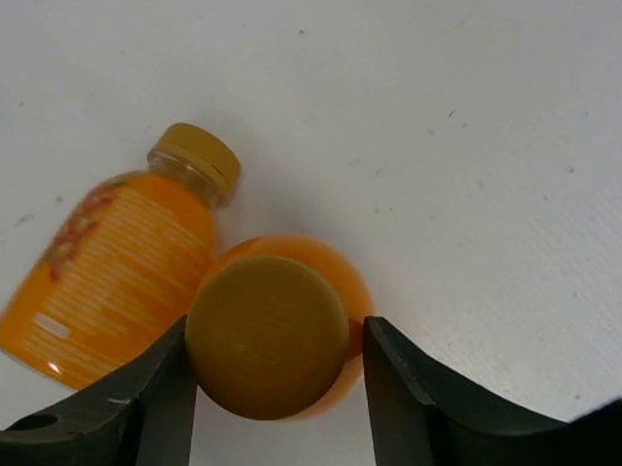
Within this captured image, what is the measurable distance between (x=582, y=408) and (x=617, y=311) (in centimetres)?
4.5

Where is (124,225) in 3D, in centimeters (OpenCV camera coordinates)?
(-7.0, -0.3, 18.3)

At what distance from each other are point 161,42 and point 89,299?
15.9 cm

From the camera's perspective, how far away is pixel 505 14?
252 millimetres

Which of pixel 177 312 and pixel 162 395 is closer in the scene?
pixel 162 395

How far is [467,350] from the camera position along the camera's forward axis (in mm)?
222

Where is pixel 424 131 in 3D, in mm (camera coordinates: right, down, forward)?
(54, -49, 244)

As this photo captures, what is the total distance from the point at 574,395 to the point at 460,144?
123mm

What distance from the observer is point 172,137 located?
214 mm

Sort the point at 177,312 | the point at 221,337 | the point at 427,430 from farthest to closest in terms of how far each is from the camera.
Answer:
1. the point at 177,312
2. the point at 221,337
3. the point at 427,430

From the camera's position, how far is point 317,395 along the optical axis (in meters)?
0.121

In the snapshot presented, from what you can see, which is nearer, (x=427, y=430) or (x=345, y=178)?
(x=427, y=430)

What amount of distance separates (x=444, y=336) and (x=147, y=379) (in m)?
0.160

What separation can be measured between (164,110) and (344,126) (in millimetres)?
94

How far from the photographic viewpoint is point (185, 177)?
0.203 meters

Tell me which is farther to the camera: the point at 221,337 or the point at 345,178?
the point at 345,178

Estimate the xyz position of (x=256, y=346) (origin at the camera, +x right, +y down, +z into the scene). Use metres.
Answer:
(-0.013, 0.027, 0.119)

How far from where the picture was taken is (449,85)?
0.247 m

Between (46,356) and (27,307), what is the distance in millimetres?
23

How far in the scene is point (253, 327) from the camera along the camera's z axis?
120 millimetres

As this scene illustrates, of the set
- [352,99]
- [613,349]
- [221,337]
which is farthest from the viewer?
[352,99]

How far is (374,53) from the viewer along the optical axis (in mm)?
254

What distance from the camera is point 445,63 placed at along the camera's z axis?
0.250 m
